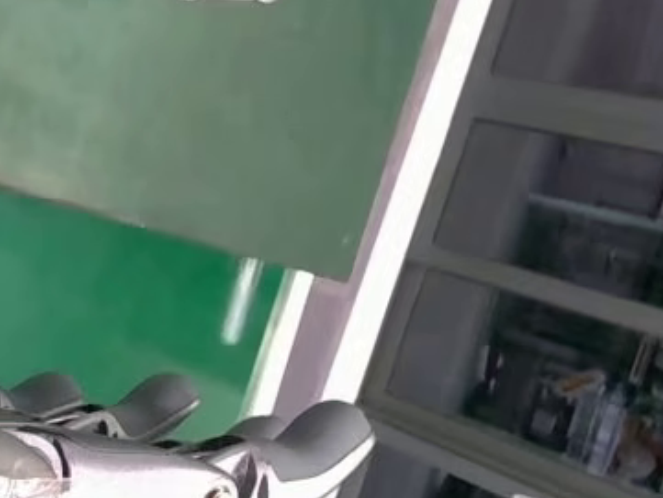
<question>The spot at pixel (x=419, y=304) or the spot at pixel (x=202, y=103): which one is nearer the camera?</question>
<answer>the spot at pixel (x=202, y=103)</answer>
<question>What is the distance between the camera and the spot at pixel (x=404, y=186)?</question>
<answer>2.54 metres</answer>
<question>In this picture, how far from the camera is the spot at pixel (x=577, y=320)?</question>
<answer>2.66 metres</answer>
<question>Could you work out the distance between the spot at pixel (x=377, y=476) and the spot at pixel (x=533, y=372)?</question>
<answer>0.59 metres</answer>
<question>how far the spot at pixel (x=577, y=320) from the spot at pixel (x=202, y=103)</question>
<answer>2.34 metres</answer>
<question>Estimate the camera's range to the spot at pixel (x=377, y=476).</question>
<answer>2.59 metres</answer>
